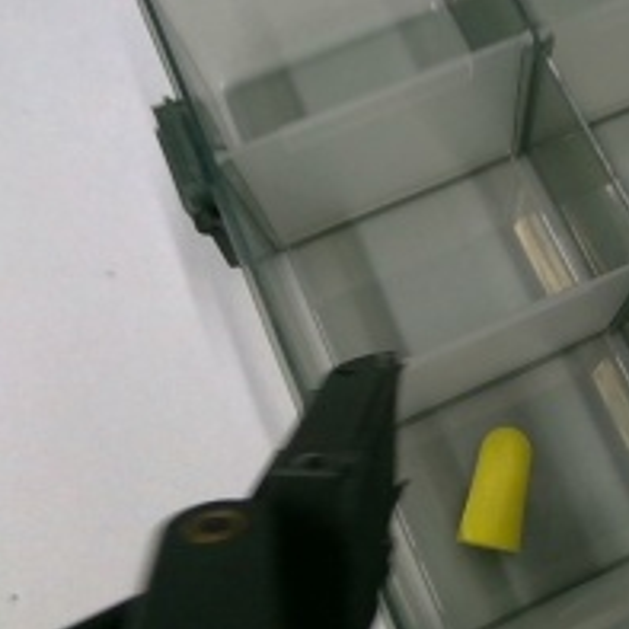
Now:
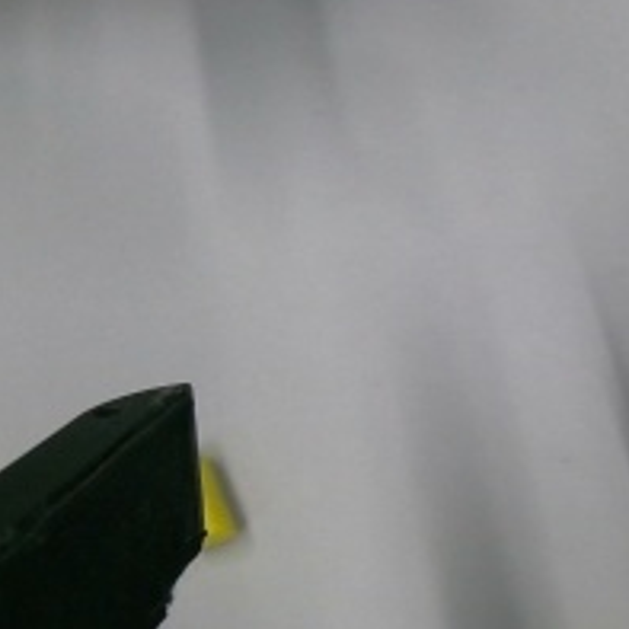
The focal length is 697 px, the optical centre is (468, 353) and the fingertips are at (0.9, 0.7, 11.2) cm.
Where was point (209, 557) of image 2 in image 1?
out of view
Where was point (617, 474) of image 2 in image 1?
[165, 276]
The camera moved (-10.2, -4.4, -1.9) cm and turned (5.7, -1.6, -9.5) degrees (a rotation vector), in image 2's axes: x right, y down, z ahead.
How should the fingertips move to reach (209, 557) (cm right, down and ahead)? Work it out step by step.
In image 1: out of view, so can't triangulate
Depth ≈ 17.5 cm
Right of the camera = (x - centre x) × depth / focal length = (209 - 468) × 17.5 / 697 = -6.5 cm
Down from the camera = (y - centre y) × depth / focal length = (557 - 353) × 17.5 / 697 = 5.1 cm
Offset = (right, down, depth) - fingertips = (-6.5, 5.1, 17.5) - (0.9, 0.7, 11.2) = (-7.4, 4.4, 6.3) cm
Is that point where the fingertips would close? no
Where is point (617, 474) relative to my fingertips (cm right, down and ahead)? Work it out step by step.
In image 1: (165, 276)
Lens distortion: small
With the camera's turn undone = (165, 276) rotated by (-5.7, 1.6, 9.5) degrees = (201, 300)
Shift in x = 201 - 617 = -416 px
Pixels from centre = 201 - 468 = -267 px
Depth = (focal length × move right - pixels from centre × move ahead) / shift = (697 × (-10.2) - (-267) × (-1.9)) / (-416) = (-7109.4 - 507.3) / (-416) = -7616.7 / (-416) = 18.3 cm
Right of the camera = (x - centre x) × depth / focal length = (617 - 468) × 18.3 / 697 = 3.9 cm
Down from the camera = (y - centre y) × depth / focal length = (474 - 353) × 18.3 / 697 = 3.2 cm
Offset = (right, down, depth) - fingertips = (3.9, 3.2, 18.3) - (0.9, 0.7, 11.2) = (3.0, 2.5, 7.1) cm
Is that point where the fingertips would close? no
